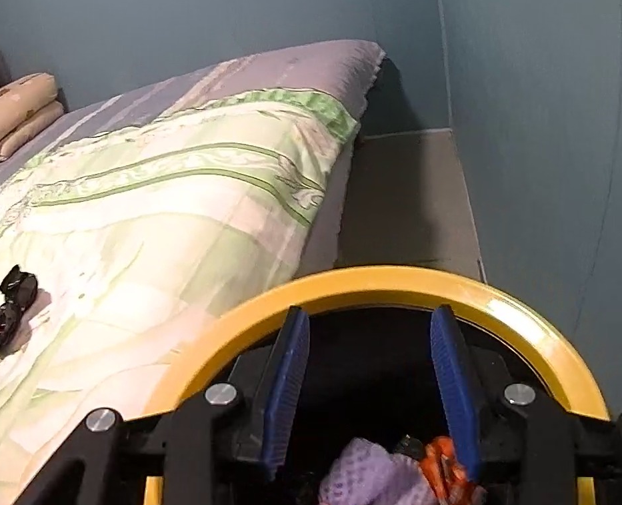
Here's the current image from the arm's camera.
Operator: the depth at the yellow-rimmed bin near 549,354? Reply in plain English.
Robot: The distance from the camera to the yellow-rimmed bin near 549,354 comes out to 20.2 centimetres.
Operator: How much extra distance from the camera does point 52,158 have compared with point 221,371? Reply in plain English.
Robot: Measured from the camera, point 52,158 sits behind point 221,371 by 71.8 centimetres.
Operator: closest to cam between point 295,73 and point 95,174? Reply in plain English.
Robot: Looking at point 295,73 and point 95,174, what sits nearer the lens is point 95,174.
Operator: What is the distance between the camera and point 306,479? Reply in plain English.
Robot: The photo places point 306,479 at a depth of 34.6 centimetres.
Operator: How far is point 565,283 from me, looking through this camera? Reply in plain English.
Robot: Measured from the camera, point 565,283 is 36.4 centimetres away.
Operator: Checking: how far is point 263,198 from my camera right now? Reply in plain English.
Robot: Relative to the camera, point 263,198 sits at a depth of 52.5 centimetres.
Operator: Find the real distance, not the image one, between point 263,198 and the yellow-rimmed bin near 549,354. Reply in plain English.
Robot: In the real scene, point 263,198 and the yellow-rimmed bin near 549,354 are separated by 40.0 centimetres, point to point.
